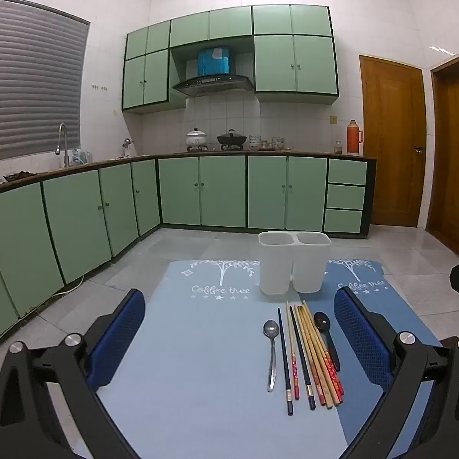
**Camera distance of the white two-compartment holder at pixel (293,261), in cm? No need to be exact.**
approx. 47 cm

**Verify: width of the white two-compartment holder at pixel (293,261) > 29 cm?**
no

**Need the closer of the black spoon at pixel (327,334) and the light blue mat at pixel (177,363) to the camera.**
the light blue mat

